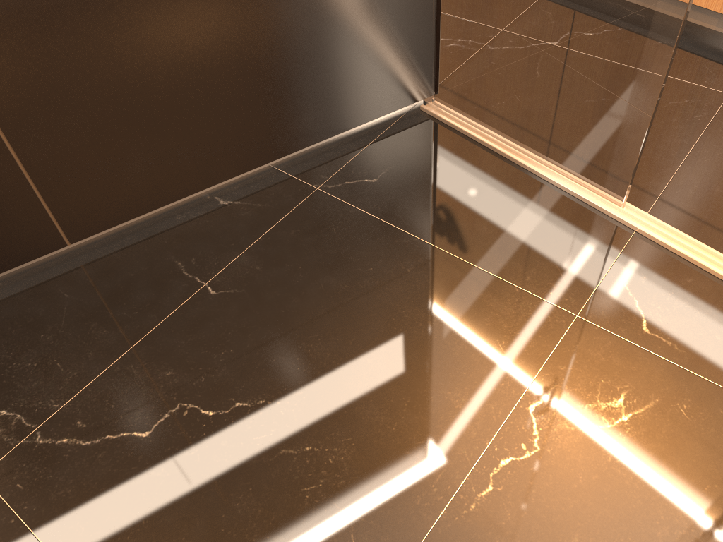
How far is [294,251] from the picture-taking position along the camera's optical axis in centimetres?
207

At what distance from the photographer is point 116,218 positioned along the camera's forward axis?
6.92ft

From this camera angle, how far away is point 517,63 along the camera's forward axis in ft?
6.80

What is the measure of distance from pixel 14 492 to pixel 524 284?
1501 millimetres

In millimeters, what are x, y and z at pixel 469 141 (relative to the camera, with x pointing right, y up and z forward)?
(410, 493, 2382)

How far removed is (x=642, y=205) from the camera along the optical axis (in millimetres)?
2091

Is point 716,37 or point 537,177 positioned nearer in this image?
point 537,177

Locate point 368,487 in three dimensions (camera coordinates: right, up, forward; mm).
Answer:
(18, -527, 1524)

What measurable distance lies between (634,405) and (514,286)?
478 mm

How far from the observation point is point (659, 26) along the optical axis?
1637 millimetres

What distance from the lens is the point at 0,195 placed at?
1852mm

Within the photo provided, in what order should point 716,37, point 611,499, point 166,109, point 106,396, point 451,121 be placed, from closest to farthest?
point 611,499 → point 106,396 → point 166,109 → point 451,121 → point 716,37

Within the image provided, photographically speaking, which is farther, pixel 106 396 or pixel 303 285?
pixel 303 285

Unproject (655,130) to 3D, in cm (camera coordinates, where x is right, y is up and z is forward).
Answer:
(110, 53, 235)

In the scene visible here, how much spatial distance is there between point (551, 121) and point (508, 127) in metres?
0.21

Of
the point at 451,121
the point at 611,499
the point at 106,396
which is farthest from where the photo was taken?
the point at 451,121

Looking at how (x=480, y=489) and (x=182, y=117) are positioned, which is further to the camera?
(x=182, y=117)

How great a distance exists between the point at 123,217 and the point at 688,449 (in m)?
1.82

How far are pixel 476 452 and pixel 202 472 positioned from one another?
69cm

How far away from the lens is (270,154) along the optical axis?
7.46ft

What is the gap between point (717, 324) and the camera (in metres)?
1.76

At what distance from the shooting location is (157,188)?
6.95 feet

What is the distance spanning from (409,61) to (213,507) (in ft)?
5.47
